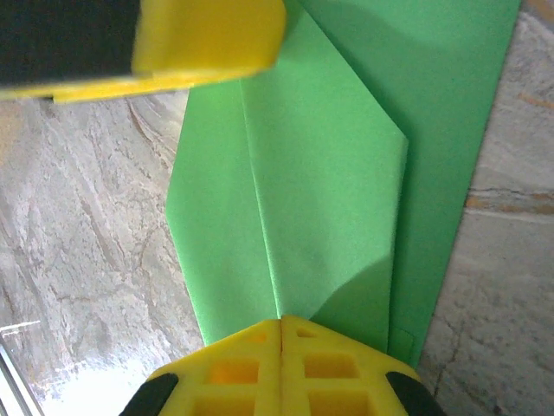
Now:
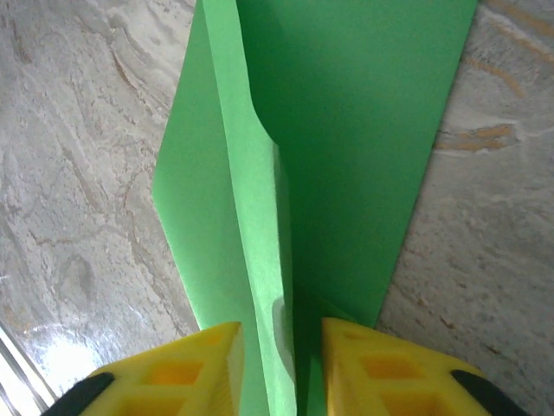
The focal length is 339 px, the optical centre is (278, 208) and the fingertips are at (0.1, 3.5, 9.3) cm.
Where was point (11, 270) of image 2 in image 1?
[33, 325]
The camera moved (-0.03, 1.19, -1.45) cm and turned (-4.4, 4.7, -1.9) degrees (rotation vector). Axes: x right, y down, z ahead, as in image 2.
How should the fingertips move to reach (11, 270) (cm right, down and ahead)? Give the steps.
In image 1: (33, 325)
Lens distortion: small
With the camera's turn undone = (33, 325) rotated by (4.4, -4.7, 1.9) degrees = (-9, 294)
Disparity in y = 294 - 270 = 24 px
Pixels from centre = 294 - 208 = 86 px
Depth = (focal length · move down - pixels from centre · move ahead) / disparity = (339 · 1.19 - 86 · (-1.45)) / 24 = (403.41 - (-124.7)) / 24 = 528.11 / 24 = 22.0 cm
Right of the camera ≈ -17.5 cm
Down from the camera ≈ 4.1 cm
Offset = (right, down, depth) - fingertips = (-17.5, 4.1, 22.0) - (0.1, 3.5, 9.3) = (-17.6, 0.6, 12.7) cm
Between the fingers? no
